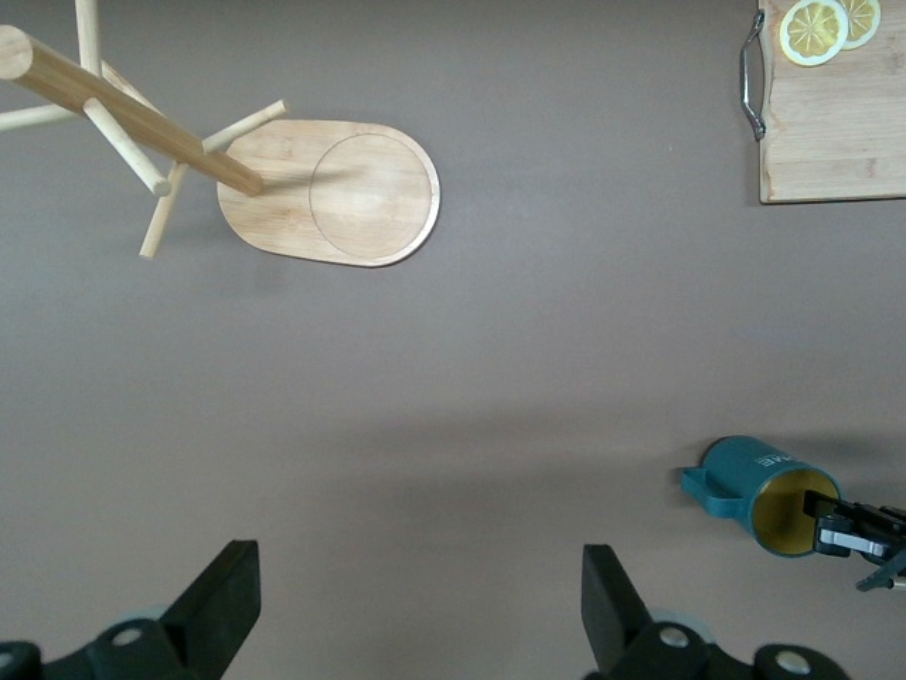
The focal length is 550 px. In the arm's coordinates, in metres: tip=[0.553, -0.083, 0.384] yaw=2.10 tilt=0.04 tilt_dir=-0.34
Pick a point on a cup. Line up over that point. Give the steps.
Cup: at (750, 482)
Going straight down, the gripper lands at: (458, 364)
Offset right in the picture ≈ 0.248 m
Offset up in the picture ≈ -0.091 m
Picture right, in the arm's axes = (cos(yaw), sin(yaw)) = (cos(2.10), sin(2.10)) = (-0.505, 0.863)
Picture up, in the arm's axes = (-sin(yaw), cos(yaw)) = (-0.863, -0.505)
Move = offset right × picture right + offset up × picture up = 0.248 × (-0.505, 0.863) + (-0.091) × (-0.863, -0.505) = (-0.047, 0.260) m
Goal = tip + move = (0.553, -0.083) + (-0.047, 0.260) = (0.506, 0.177) m
Distance to move = √((-0.047)² + 0.260²) = 0.264 m
Lined up before the move (within 0.02 m)? 0.264 ≥ 0.02, so no
